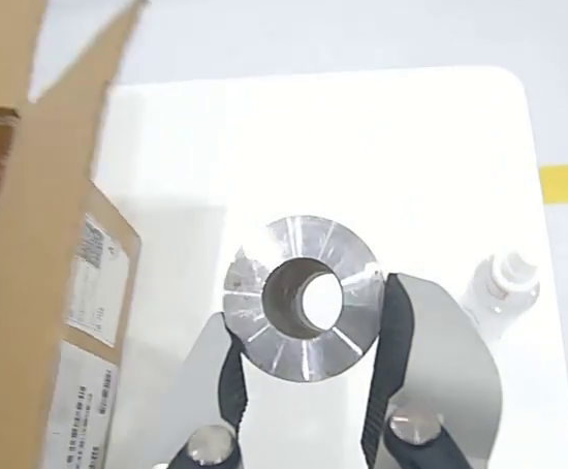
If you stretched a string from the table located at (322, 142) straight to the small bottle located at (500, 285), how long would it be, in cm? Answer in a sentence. The 3D distance between the table located at (322, 142) and the small bottle located at (500, 285) comes to 23.2 centimeters.
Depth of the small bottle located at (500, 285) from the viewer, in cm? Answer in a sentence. The camera is separated from the small bottle located at (500, 285) by 26.2 centimeters.
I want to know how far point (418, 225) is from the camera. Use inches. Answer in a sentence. Point (418, 225) appears at a camera distance of 15.9 inches.
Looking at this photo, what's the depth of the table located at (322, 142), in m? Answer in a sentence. The table located at (322, 142) appears at a camera distance of 0.450 meters.
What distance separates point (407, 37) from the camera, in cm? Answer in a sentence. The distance between the lens and point (407, 37) is 136.6 centimeters.
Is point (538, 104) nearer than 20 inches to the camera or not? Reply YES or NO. NO
